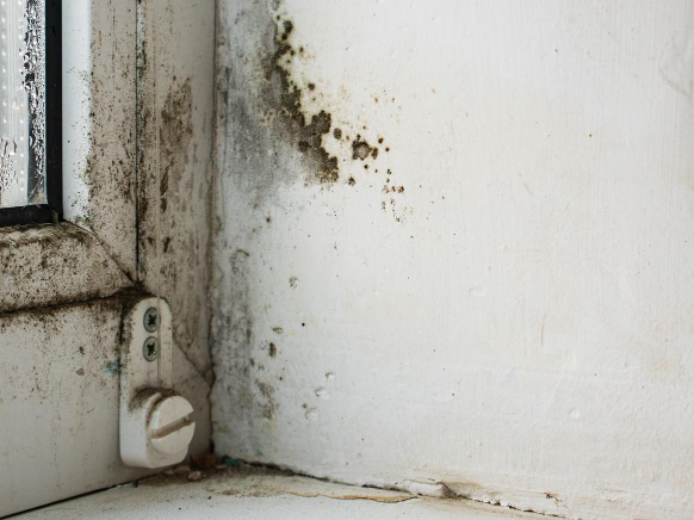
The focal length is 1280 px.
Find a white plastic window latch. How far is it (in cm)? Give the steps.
Pixel: (150, 390)
Edge pixels: (143, 298), (157, 466)
Size in the image = √((157 − 143)² + (466 − 298)²) = 169 px
Physical size ≈ 6.4 cm
Distance from the camera = focal length × physical size ÷ size in the image = 1280 × 6.4 ÷ 169 = 48.5 cm
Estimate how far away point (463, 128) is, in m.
0.465
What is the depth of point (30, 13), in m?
0.472
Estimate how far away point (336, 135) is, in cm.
48.9
